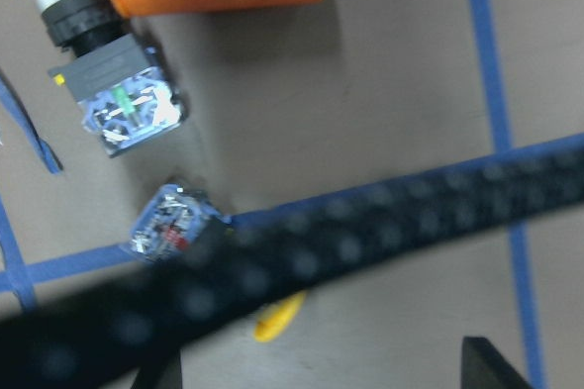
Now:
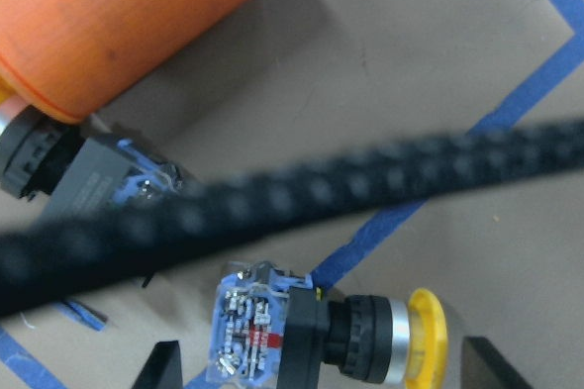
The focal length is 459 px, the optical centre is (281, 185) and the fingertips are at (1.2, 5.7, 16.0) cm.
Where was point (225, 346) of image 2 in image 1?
[145, 230]
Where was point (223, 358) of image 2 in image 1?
[139, 237]
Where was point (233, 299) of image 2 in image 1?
[168, 201]
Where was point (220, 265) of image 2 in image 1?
[169, 175]
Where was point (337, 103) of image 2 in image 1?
[313, 109]
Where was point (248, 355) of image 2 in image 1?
[158, 244]
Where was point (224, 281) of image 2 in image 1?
[167, 186]
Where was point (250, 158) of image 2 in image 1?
[232, 113]
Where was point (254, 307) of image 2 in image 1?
[181, 213]
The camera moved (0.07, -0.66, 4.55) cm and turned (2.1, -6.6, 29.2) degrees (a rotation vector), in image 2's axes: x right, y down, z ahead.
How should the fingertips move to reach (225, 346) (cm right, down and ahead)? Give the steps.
Match in image 1: (145, 230)
Lens distortion: small
With the camera's turn undone = (145, 230) rotated by (-2.1, 6.6, -29.2) degrees = (240, 292)
Shift in y = 292 - 346 = -54 px
Pixels from centre = 292 - 185 = 107 px
Depth = (focal length * move down - pixels from centre * move ahead) / shift = (459 * (-0.66) - 107 * 4.55) / (-54) = (-302.94 - 486.85) / (-54) = -789.79 / (-54) = 14.6 cm
Right of the camera = (x - centre x) * depth / focal length = (225 - 281) * 14.6 / 459 = -1.8 cm
Down from the camera = (y - centre y) * depth / focal length = (346 - 185) * 14.6 / 459 = 5.1 cm
Offset = (right, down, depth) - fingertips = (-1.8, 5.1, 14.6) - (1.2, 5.7, 16.0) = (-3.0, -0.6, -1.4) cm
Between the fingers? maybe
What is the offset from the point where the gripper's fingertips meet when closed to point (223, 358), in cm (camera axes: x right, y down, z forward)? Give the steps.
Match in image 1: (139, 237)
Lens distortion: small
With the camera's turn undone = (139, 237) rotated by (-2.1, 6.6, -29.2) degrees = (239, 301)
Shift in y = 301 - 358 = -57 px
Pixels from centre = 301 - 185 = 116 px
Depth = (focal length * move down - pixels from centre * move ahead) / shift = (459 * (-0.66) - 116 * 4.55) / (-57) = (-302.94 - 527.8) / (-57) = -830.74 / (-57) = 14.6 cm
Right of the camera = (x - centre x) * depth / focal length = (223 - 281) * 14.6 / 459 = -1.8 cm
Down from the camera = (y - centre y) * depth / focal length = (358 - 185) * 14.6 / 459 = 5.5 cm
Offset = (right, down, depth) - fingertips = (-1.8, 5.5, 14.6) - (1.2, 5.7, 16.0) = (-3.0, -0.2, -1.4) cm
Between the fingers? maybe
